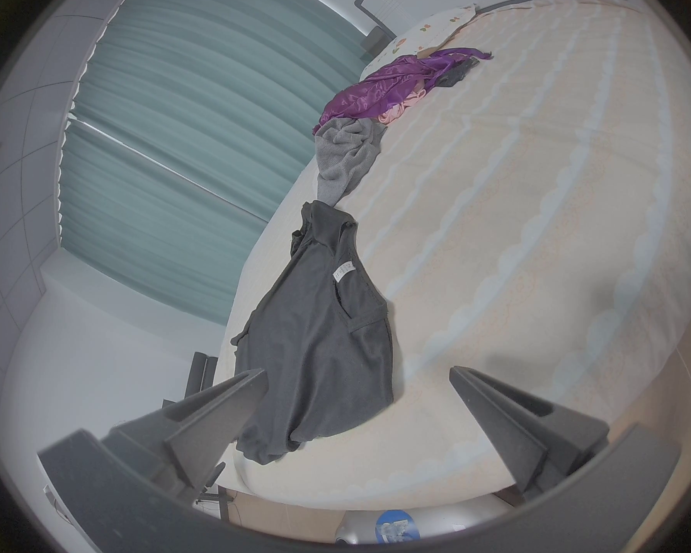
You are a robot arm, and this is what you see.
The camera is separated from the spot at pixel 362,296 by 22.8cm.
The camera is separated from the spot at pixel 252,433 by 30.8cm.
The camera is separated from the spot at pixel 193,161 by 120.4cm.
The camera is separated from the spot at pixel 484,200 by 15.0cm.
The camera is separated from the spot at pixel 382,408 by 14.6cm.
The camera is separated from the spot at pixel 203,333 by 215.8cm.
